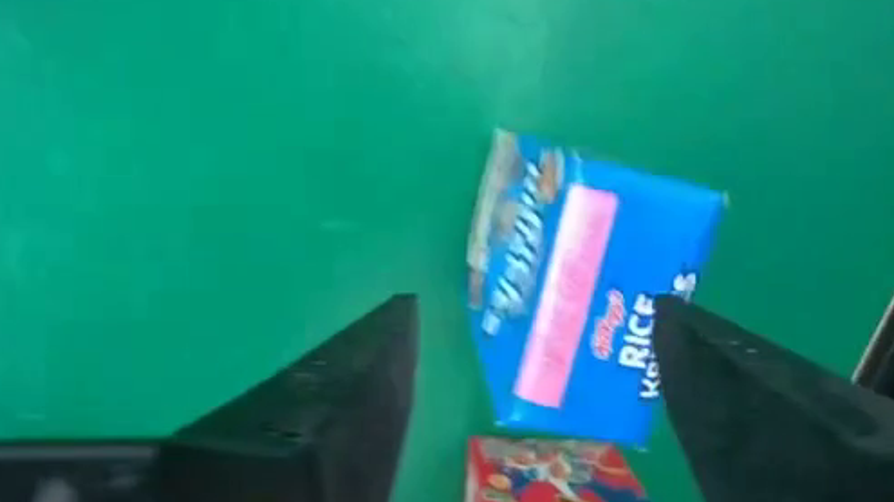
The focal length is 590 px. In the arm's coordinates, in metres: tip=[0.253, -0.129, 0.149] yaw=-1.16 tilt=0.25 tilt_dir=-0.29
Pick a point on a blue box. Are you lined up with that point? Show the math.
Blue box: pixel (596, 284)
Spot straight below the gripper: (451, 207)
Gap right in the picture ≈ 0.022 m
Gap up in the picture ≈ -0.003 m
Picture right, in the arm's axes = (cos(yaw), sin(yaw)) = (cos(-1.16), sin(-1.16)) = (0.399, -0.917)
Picture up, in the arm's axes = (-sin(yaw), cos(yaw)) = (0.917, 0.399)
Move = gap right × picture right + gap up × picture up = 0.022 × (0.399, -0.917) + (-0.003) × (0.917, 0.399) = (0.006, -0.021) m
New position = tip + move = (0.253, -0.129) + (0.006, -0.021) = (0.259, -0.150) m
Length of the move = √(0.006² + (-0.021)²) = 0.022 m
Lined up (within 0.02 m)? 0.022 ≥ 0.02, so no
